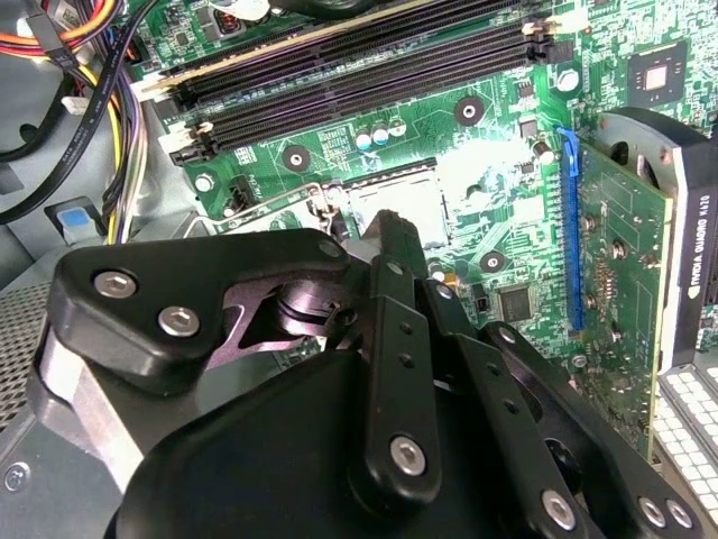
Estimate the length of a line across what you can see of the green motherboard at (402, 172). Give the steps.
True size ≈ 17.8 cm
Opposite edges: (165, 125), (667, 225)
Size in the image = sqrt((667 - 165)^2 + (225 - 125)^2) = 512 px
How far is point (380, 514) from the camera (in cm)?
6.0
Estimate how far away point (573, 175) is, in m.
0.178
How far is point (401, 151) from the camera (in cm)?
19.0
